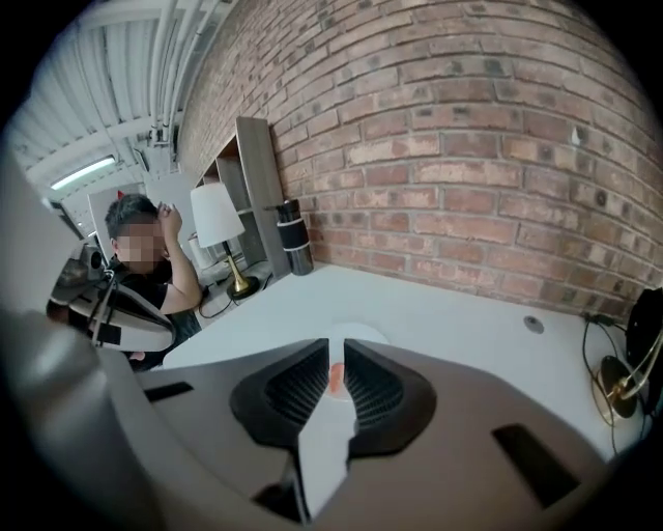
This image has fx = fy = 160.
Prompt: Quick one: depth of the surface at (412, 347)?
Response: 25.0 centimetres

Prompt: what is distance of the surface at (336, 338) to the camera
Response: 28.9 centimetres

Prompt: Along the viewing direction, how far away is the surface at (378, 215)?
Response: 40.0 centimetres

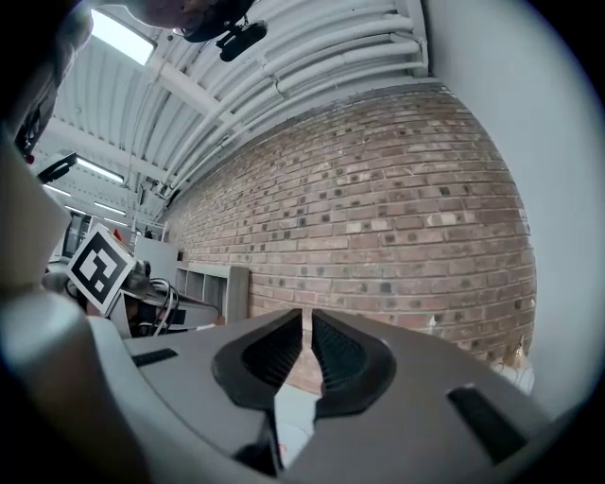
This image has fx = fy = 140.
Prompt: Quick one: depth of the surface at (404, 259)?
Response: 45.1 centimetres

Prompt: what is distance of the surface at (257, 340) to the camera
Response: 6.1 centimetres

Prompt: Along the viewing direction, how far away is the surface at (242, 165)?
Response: 114.4 centimetres

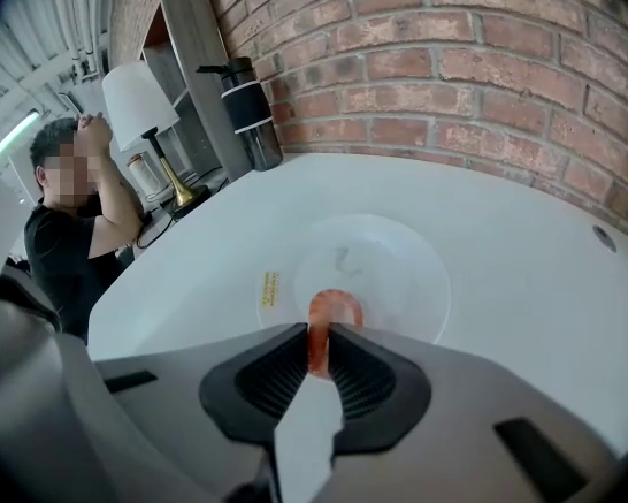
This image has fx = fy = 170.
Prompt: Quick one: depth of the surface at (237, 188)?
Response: 34.5 centimetres

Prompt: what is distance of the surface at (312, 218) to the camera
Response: 21.5 centimetres

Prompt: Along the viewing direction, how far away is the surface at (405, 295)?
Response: 11.9 centimetres

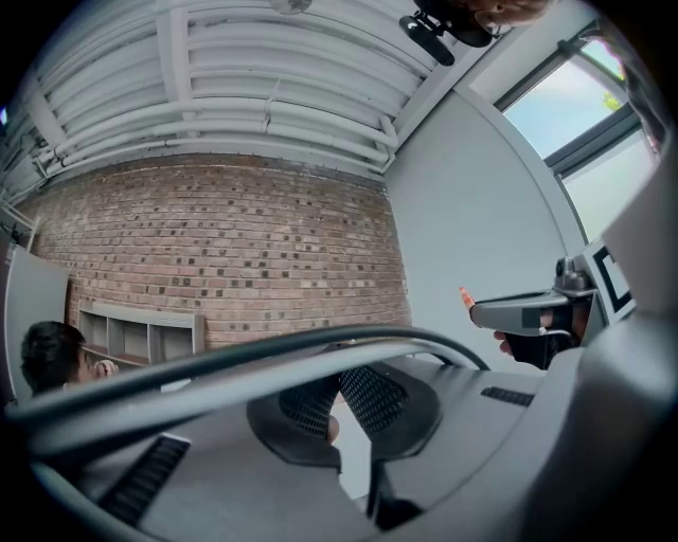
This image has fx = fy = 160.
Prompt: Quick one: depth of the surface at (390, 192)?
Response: 147.4 centimetres

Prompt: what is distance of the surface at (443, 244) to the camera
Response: 100.9 centimetres

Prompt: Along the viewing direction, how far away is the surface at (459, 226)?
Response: 90.8 centimetres

